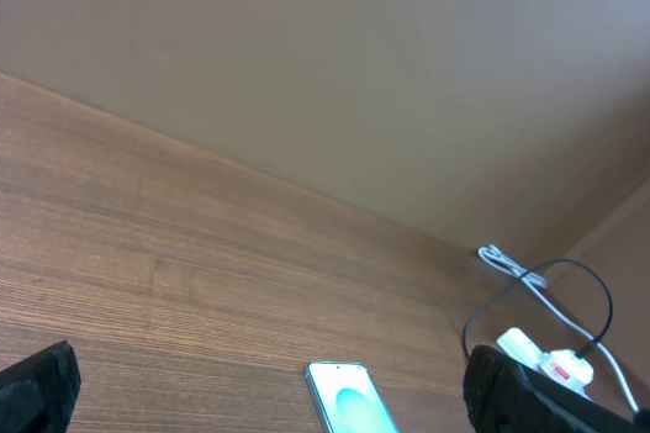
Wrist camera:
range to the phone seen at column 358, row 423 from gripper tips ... 26.8 cm
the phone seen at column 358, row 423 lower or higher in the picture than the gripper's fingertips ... lower
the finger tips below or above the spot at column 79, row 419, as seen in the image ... above
